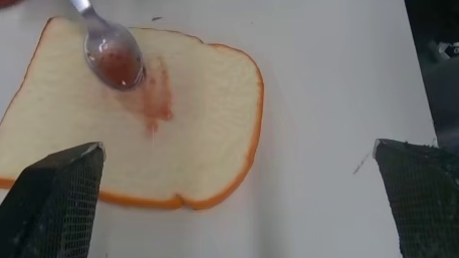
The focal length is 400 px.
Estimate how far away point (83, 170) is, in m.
0.09
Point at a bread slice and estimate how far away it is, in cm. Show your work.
Location: (128, 122)
Edges: (12, 100), (260, 132)
Apparent size = sqrt((260 - 12)**2 + (132 - 100)**2) = 250 px
Physical size ~ 14.0 cm
Distance = focal length * physical size / apparent size = 400 * 14.0 / 250 = 22.4 cm
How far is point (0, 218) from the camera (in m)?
0.07
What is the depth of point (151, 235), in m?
0.19
